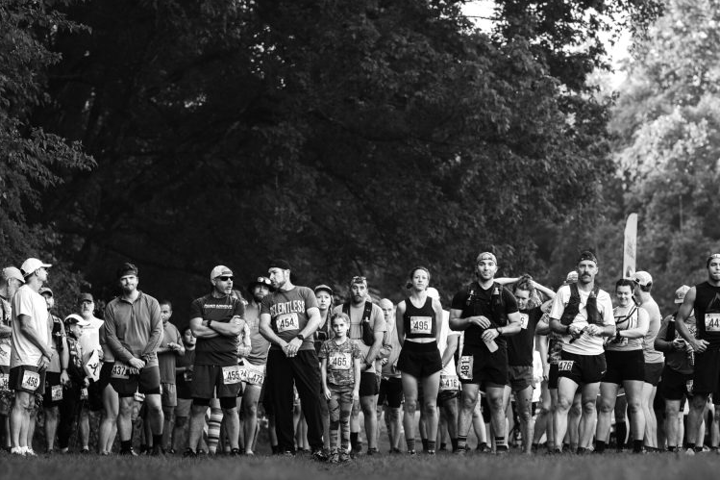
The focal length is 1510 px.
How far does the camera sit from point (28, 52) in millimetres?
22287

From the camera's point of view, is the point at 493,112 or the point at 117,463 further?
the point at 493,112

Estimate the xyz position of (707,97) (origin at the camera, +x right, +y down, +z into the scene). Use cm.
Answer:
(1463, -598, 6323)

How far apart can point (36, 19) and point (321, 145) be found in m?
8.39

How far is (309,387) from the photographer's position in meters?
15.2

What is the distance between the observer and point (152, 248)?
33279 mm

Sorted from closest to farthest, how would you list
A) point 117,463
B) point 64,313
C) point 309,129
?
point 117,463 → point 64,313 → point 309,129

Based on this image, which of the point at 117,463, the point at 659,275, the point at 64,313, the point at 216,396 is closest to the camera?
the point at 117,463

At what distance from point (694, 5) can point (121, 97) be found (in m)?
47.1

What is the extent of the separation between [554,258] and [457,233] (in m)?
34.3

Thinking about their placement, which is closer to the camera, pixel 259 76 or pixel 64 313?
pixel 64 313

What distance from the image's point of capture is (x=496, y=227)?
31.6 metres

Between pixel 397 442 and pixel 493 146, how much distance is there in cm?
957

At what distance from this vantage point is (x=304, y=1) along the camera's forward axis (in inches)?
1118

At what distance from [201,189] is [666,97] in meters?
41.0

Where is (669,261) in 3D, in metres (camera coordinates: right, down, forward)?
(12.77, 0.87, 62.08)

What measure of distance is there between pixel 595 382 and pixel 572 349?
18.0 inches

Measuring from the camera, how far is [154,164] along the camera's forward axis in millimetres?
31609

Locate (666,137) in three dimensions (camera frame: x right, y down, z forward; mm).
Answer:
(12768, -4283, 62659)

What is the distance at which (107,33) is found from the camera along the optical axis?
95.6 ft

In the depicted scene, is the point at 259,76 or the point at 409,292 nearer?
the point at 409,292

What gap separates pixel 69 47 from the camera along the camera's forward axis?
1183 inches

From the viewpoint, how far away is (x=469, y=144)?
28561mm
